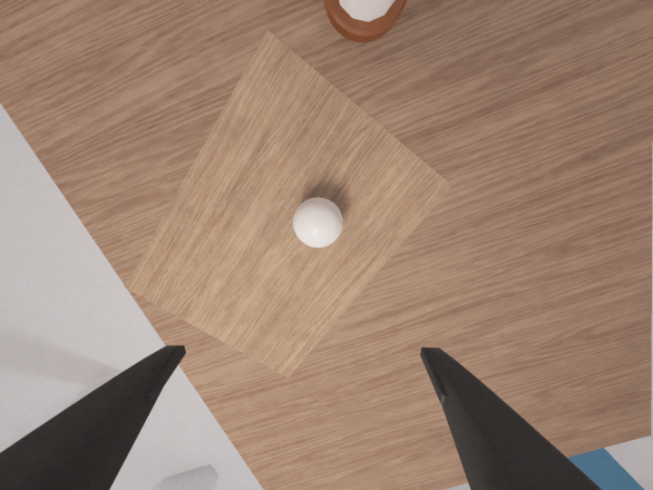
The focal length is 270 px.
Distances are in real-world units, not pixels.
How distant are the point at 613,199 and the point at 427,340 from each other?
32.5 cm

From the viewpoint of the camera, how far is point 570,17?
0.30 meters

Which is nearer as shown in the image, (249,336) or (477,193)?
(477,193)

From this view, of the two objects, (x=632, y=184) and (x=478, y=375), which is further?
(x=478, y=375)

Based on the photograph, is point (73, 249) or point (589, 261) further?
point (73, 249)

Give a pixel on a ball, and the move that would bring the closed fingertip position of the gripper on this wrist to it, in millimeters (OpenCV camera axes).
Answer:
[317, 222], offset (0, -69, 194)

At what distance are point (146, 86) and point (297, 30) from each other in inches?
7.47

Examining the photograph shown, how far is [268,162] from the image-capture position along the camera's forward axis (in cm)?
34.2

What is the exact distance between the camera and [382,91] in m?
0.32

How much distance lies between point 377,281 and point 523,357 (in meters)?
0.29

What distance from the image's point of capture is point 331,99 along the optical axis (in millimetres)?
321

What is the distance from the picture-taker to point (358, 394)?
0.46m

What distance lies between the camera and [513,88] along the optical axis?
1.056 feet

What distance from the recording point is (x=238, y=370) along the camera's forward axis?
444mm

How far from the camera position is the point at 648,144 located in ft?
1.13

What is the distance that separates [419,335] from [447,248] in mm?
150

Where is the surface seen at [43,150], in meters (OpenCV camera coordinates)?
(-0.357, -0.119, 0.334)

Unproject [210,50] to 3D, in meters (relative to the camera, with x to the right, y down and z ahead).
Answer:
(-0.133, -0.223, 0.305)
